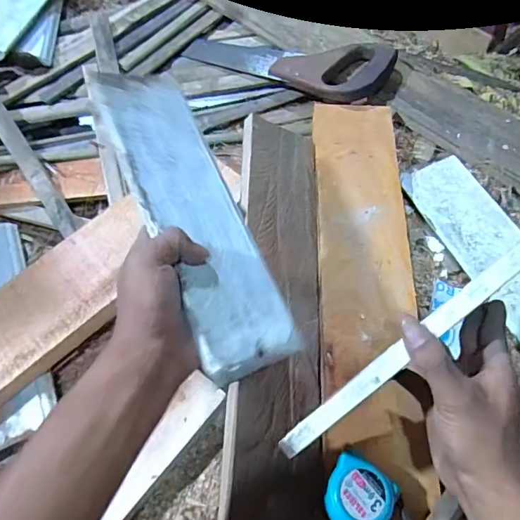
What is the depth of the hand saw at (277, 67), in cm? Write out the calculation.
Edges: (182, 54), (397, 58)
True size ≈ 30.3 cm
Apparent size = √((397 - 182)² + (58 - 54)²) = 215 px
Focal length ≈ 450 px
Depth = focal length × true size / apparent size = 450 × 30.3 / 215 = 63.4 cm
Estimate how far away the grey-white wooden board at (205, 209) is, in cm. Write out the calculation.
Edges: (138, 77), (258, 370)
True size ≈ 24.9 cm
Apparent size = √((258 - 138)² + (370 - 77)²) = 317 px
Depth = focal length × true size / apparent size = 450 × 24.9 / 317 = 35.3 cm
